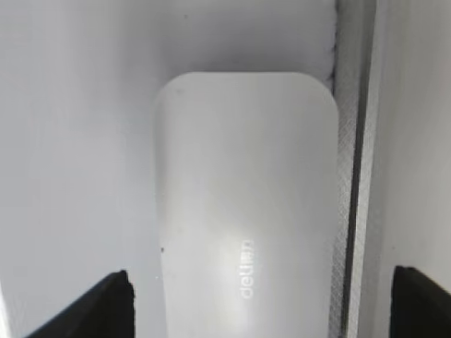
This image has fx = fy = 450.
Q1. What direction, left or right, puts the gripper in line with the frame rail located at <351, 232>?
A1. right

